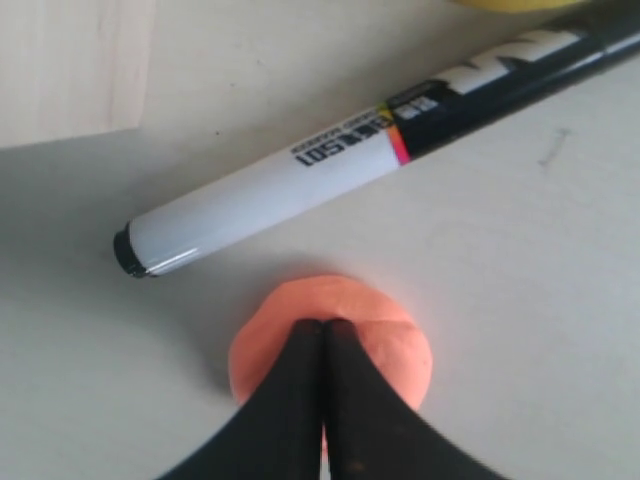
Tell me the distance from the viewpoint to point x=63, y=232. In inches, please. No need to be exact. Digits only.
5
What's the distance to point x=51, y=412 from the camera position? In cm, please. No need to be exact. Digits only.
15
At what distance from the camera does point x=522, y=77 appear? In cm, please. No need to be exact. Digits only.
10
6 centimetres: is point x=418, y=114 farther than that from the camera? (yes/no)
Yes.
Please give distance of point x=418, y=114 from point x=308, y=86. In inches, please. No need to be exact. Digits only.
1
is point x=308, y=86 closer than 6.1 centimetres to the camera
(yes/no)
No.
